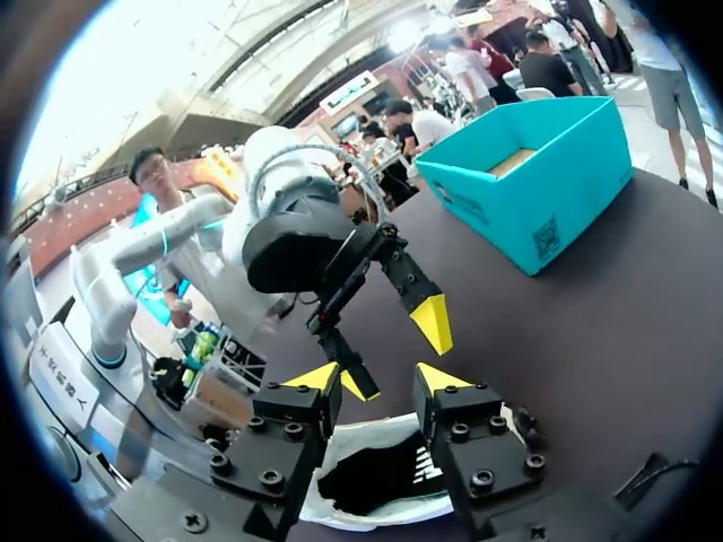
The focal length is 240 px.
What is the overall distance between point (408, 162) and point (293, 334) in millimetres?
2254

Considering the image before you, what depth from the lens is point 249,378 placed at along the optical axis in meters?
1.783

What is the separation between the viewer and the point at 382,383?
1.031ft

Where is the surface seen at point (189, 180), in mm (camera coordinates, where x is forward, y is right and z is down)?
(3231, -3651, -1890)

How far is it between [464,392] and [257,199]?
0.270m

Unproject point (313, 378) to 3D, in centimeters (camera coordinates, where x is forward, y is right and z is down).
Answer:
(9.6, -2.9, 4.5)

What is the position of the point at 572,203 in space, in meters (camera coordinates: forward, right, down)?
(0.211, 0.240, -0.092)

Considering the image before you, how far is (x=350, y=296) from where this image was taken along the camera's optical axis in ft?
0.745

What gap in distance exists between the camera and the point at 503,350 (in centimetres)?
23.0

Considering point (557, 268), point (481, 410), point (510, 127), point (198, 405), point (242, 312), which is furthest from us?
point (198, 405)

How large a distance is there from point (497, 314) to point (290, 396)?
10.40 inches

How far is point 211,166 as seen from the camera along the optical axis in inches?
145.73

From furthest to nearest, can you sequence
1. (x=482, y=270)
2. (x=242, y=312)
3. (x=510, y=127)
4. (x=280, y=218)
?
(x=242, y=312)
(x=510, y=127)
(x=482, y=270)
(x=280, y=218)

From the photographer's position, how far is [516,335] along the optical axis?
0.230m

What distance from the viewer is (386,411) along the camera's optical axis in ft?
0.897

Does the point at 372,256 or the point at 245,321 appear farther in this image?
the point at 245,321

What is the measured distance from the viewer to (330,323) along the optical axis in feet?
0.757

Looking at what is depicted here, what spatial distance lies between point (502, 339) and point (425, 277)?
15.2 cm

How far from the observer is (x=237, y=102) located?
4069 millimetres

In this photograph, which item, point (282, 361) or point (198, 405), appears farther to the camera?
point (198, 405)

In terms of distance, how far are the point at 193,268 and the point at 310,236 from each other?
0.871m

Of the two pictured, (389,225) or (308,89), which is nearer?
(389,225)

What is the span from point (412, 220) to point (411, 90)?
6554 millimetres
